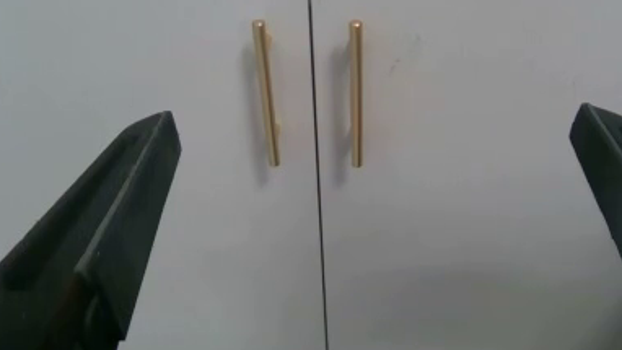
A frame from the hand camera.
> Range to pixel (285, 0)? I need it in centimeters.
41.2 centimeters
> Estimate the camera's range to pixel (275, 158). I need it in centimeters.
49.8 centimeters
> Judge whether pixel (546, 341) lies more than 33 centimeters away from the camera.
Yep
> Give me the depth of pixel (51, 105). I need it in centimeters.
48.1 centimeters
